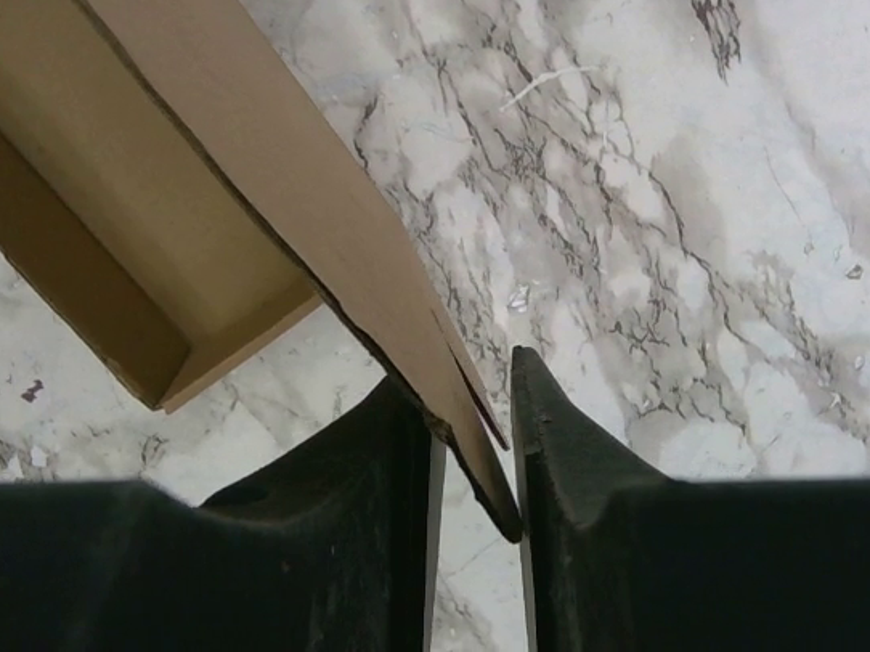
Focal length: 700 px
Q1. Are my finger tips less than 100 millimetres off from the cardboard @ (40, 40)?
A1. No

